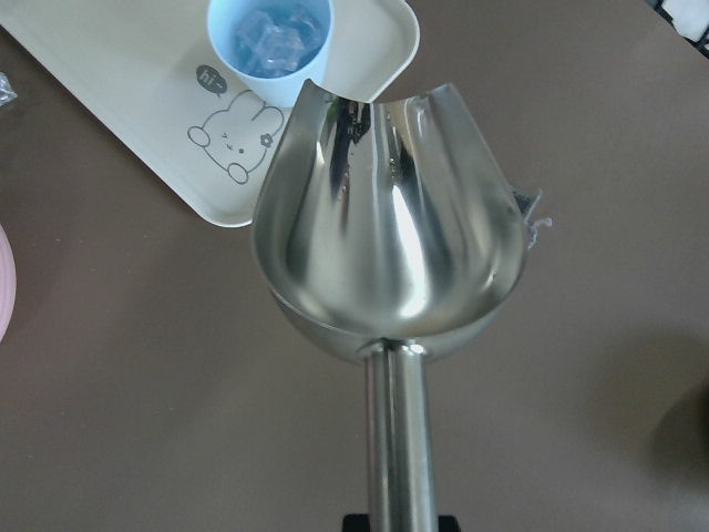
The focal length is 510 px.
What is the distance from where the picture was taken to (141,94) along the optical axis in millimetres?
387

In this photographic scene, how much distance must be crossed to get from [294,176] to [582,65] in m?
0.327

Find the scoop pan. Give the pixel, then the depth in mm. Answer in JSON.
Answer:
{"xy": [388, 221], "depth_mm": 145}

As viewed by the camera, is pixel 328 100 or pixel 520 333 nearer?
pixel 328 100

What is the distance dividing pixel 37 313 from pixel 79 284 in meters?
0.038

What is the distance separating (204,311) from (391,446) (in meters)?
0.304

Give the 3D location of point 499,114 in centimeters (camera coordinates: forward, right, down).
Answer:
(38.9, 10.9, -11.4)

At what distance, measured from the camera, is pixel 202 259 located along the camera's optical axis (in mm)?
387

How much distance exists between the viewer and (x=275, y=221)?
0.491 feet

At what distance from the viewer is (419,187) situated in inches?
5.92

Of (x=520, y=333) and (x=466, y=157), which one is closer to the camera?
(x=466, y=157)

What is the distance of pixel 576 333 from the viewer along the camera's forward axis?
38.7cm

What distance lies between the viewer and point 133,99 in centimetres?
38.7

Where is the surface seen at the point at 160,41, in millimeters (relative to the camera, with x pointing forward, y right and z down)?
(388, -149, -169)

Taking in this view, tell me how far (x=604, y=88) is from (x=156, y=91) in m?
0.340

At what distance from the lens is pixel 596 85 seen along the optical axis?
1.279 feet

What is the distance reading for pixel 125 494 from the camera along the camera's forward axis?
38.4cm
